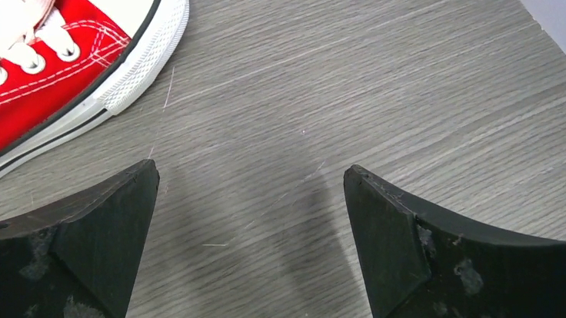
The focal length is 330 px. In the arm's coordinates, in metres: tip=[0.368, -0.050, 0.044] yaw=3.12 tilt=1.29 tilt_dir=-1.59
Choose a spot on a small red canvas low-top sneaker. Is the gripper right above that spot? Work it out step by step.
Small red canvas low-top sneaker: pixel (58, 62)
Spot straight below the gripper: (251, 189)
Offset right in the picture ≈ -0.089 m
Offset up in the picture ≈ 0.048 m
Picture right, in the arm's axes = (cos(yaw), sin(yaw)) = (cos(3.12), sin(3.12)) = (-1.000, 0.022)
Picture up, in the arm's axes = (-sin(yaw), cos(yaw)) = (-0.022, -1.000)
Move = offset right * picture right + offset up * picture up = -0.089 * (-1.000, 0.022) + 0.048 * (-0.022, -1.000) = (0.088, -0.050) m
Goal = tip + move = (0.368, -0.050) + (0.088, -0.050) = (0.456, -0.100) m
Distance to move = sqrt(0.088^2 + (-0.050)^2) = 0.101 m
Lined up (within 0.02 m)? 0.101 >= 0.02, so no
